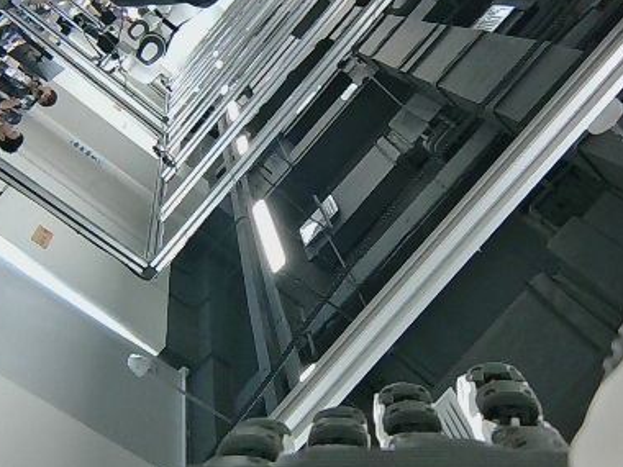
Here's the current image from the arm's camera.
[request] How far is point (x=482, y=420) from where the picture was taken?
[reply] About 0.217m
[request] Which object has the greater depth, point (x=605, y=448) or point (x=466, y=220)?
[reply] Point (x=466, y=220)
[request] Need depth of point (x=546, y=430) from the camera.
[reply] About 0.199m
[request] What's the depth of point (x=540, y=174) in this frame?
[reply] About 0.660m
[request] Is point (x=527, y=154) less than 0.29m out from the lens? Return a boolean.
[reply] False
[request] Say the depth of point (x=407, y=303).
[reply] About 0.674m
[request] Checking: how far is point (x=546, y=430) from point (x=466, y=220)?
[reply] About 0.472m
